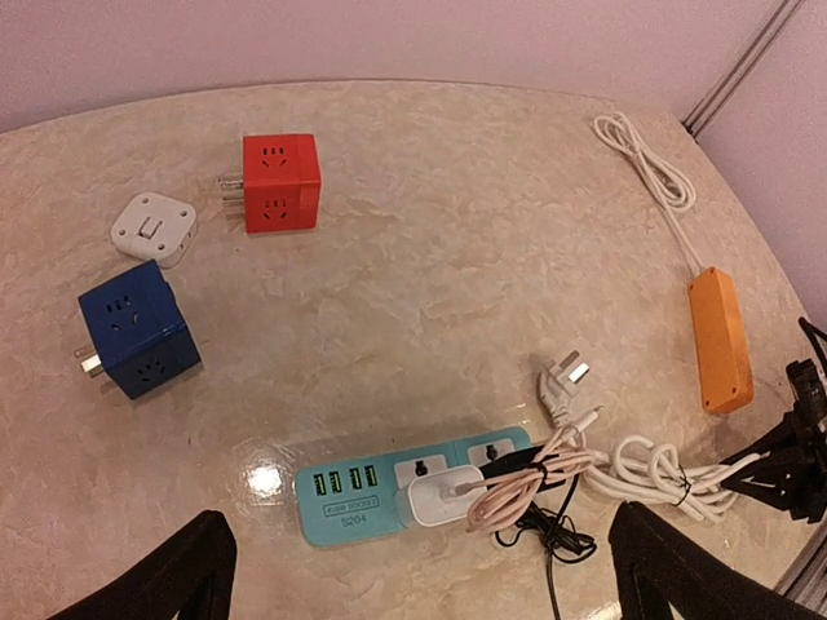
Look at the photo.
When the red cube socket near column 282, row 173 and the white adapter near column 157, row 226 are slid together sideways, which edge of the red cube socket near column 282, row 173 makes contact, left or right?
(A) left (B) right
(A) left
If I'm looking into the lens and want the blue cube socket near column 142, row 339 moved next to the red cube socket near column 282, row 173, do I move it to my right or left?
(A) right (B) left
(B) left
